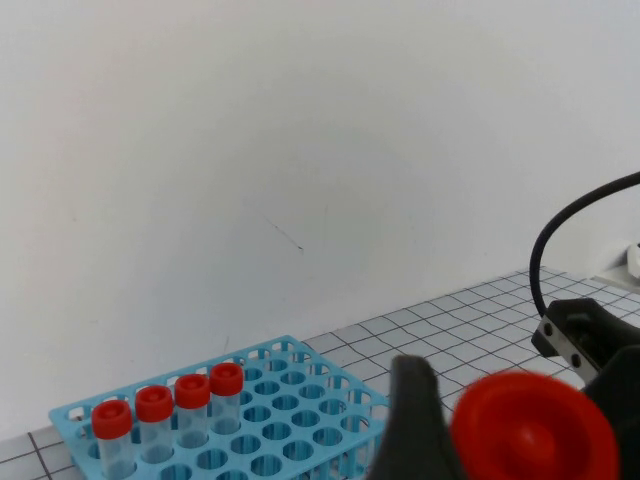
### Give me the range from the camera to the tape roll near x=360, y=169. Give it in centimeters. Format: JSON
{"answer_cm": null}

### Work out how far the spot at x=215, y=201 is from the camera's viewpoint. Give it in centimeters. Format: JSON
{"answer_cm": 68.9}

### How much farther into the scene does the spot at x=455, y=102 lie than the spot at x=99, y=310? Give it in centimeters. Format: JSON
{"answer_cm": 23.9}

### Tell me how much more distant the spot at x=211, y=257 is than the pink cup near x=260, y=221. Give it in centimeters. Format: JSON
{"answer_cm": null}

